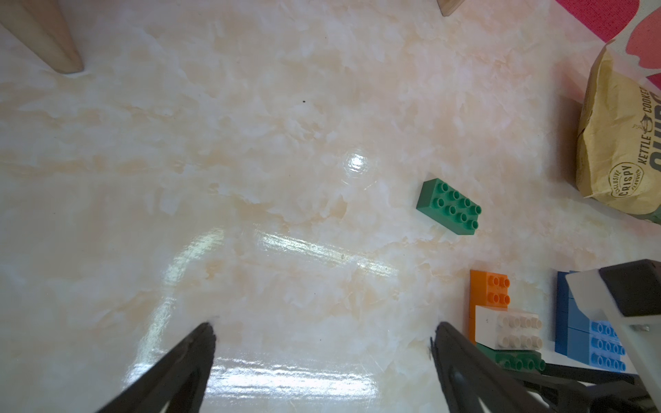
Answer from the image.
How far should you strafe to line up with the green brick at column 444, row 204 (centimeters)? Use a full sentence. The side offset from the fingertips to the green brick at column 444, row 204 works out to 12 centimeters to the right.
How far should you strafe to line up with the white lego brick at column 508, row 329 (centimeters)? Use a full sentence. The side offset from the fingertips to the white lego brick at column 508, row 329 works out to 17 centimeters to the right.
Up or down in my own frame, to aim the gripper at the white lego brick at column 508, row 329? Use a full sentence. To aim directly at the white lego brick at column 508, row 329, the end effector must shift, in its own frame, down.
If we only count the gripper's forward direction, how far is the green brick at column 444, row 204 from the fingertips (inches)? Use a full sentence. Counting only the direction the gripper points, the green brick at column 444, row 204 is ahead of the jaw tips by 6 inches.
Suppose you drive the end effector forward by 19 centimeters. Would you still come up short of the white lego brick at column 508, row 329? No.
